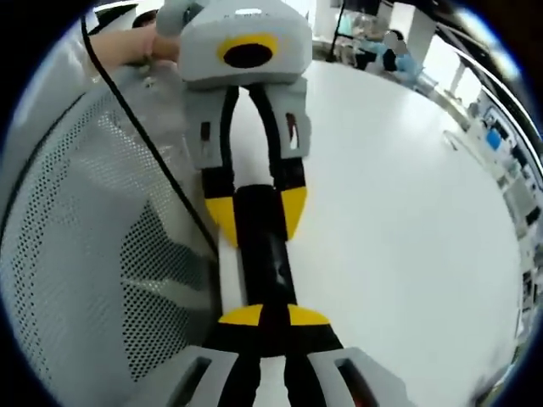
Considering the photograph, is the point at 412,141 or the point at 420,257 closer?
the point at 420,257

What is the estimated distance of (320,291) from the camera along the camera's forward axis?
0.141 metres

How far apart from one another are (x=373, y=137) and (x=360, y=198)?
0.144 meters

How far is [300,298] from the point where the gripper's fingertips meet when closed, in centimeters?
1.9

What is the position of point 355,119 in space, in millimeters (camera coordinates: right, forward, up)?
(151, 264, 181)

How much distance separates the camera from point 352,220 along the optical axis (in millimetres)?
172

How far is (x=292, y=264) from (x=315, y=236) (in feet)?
0.113

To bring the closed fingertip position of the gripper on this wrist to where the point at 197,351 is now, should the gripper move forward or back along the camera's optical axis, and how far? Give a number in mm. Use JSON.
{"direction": "back", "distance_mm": 79}

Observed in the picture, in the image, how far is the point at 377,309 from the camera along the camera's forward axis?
132mm

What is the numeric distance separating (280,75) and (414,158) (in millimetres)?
291

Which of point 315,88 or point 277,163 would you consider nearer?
point 277,163

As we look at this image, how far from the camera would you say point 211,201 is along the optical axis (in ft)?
0.402

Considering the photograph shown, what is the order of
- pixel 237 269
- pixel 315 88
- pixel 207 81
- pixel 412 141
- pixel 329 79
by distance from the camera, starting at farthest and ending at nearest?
pixel 329 79, pixel 315 88, pixel 412 141, pixel 237 269, pixel 207 81

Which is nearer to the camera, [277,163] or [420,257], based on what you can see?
[277,163]

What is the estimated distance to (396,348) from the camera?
111mm

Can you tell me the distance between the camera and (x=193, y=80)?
0.069 metres

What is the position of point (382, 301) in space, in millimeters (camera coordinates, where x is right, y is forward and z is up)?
(104, 135, -78)

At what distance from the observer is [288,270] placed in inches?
5.39

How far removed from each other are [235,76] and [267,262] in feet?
0.421

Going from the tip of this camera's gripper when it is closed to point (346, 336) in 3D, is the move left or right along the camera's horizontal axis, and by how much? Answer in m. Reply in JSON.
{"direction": "right", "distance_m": 0.053}

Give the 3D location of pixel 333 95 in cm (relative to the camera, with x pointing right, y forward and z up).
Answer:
(13.3, 30.6, 26.9)

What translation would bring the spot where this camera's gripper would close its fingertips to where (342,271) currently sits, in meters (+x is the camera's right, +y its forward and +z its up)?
(0.052, 0.021, 0.008)

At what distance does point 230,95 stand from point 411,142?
34.7 cm

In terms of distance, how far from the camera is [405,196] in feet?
0.626

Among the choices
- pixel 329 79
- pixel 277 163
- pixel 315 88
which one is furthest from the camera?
pixel 329 79

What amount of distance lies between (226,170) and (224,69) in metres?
0.069

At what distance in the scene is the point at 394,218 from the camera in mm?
175
